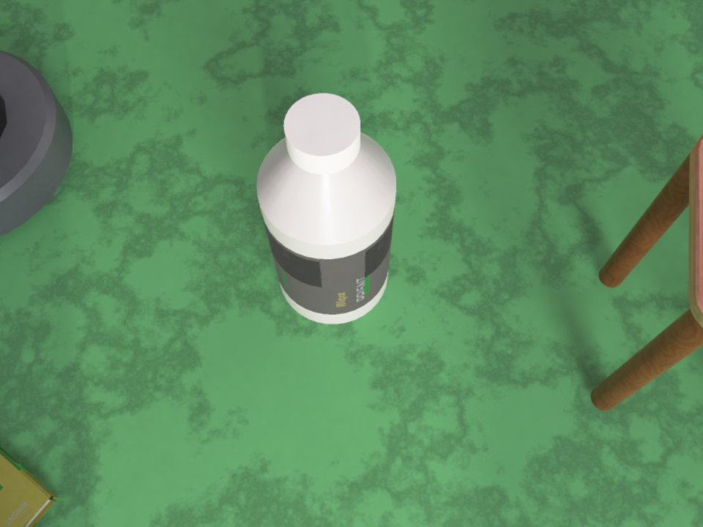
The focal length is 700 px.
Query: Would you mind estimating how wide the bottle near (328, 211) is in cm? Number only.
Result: 6.0
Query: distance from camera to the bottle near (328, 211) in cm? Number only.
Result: 29.1
